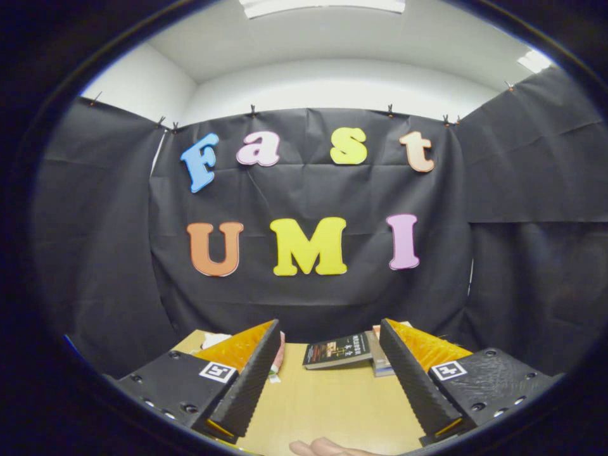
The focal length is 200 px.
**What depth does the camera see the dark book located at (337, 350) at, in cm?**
63.5 centimetres.

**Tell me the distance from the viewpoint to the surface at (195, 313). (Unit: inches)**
38.3 inches.

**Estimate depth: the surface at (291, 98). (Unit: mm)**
1101 millimetres.

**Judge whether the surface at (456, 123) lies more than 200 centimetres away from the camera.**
No.

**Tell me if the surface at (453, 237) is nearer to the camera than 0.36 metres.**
No.

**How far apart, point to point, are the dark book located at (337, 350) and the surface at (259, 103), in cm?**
163.9 centimetres.

